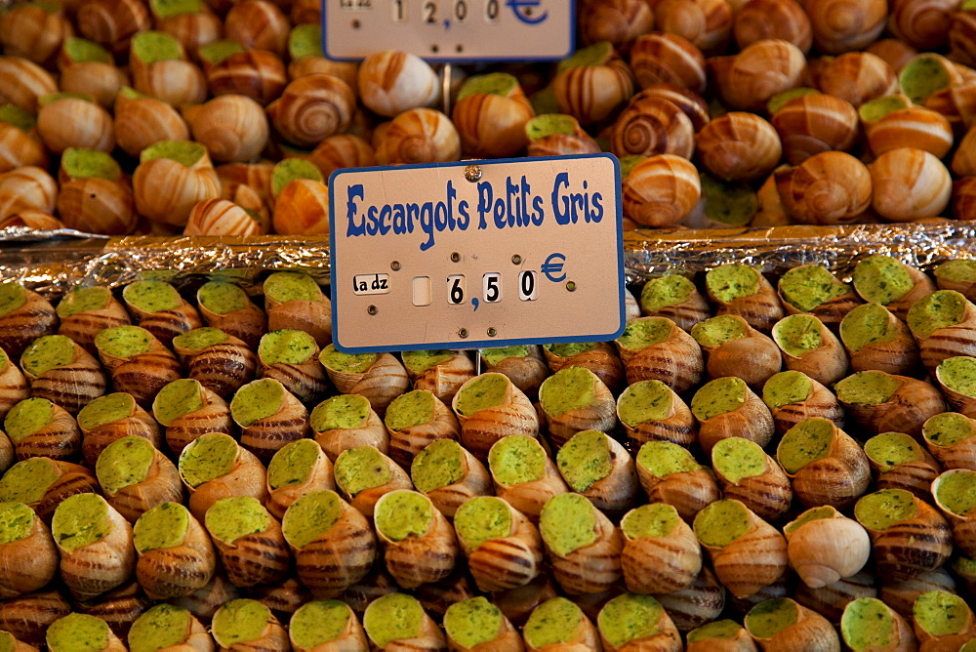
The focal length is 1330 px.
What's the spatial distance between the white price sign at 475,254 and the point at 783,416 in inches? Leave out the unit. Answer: 4.7
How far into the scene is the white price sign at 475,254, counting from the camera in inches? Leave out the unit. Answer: 18.3
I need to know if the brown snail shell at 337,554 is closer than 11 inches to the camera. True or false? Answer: false
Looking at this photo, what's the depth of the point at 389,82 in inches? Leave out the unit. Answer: 22.0
